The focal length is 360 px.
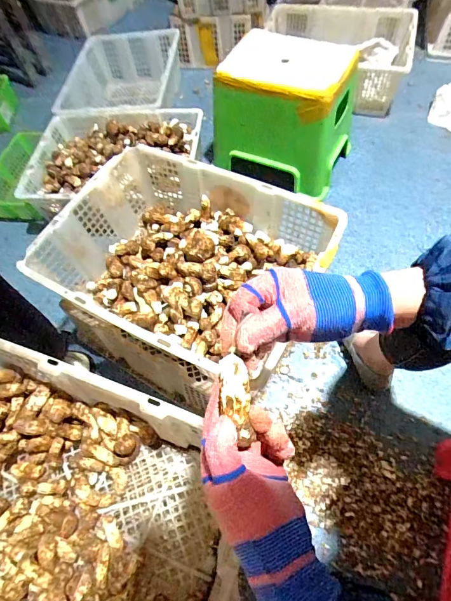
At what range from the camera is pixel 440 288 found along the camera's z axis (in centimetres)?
29.1

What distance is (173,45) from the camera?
1598 mm

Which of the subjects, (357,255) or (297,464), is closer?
(297,464)

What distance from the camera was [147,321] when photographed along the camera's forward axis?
672 mm

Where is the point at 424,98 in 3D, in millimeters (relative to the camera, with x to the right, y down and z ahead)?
(704, -715, 1274)

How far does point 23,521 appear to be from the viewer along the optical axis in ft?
1.75

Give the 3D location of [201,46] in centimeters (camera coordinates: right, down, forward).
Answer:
(-11.4, -121.7, 172.5)

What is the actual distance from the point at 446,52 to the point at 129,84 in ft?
4.34

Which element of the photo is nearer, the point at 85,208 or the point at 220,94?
the point at 85,208

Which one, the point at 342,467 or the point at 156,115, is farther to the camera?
the point at 156,115

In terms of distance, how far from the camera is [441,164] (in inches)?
41.80

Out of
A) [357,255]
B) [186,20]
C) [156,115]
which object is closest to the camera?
[357,255]

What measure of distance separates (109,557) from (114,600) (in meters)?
0.05

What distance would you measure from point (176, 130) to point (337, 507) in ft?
3.46

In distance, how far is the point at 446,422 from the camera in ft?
2.45

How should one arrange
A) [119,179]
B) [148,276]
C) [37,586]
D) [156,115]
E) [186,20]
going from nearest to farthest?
1. [37,586]
2. [148,276]
3. [119,179]
4. [156,115]
5. [186,20]

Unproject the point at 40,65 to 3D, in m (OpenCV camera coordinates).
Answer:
(-0.911, -1.159, 1.780)

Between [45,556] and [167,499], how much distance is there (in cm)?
17.7

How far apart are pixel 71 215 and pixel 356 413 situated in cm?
71.0

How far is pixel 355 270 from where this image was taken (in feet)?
3.05

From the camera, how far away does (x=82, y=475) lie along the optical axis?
0.56 meters

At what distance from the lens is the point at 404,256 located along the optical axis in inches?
36.46

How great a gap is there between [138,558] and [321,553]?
34.7cm
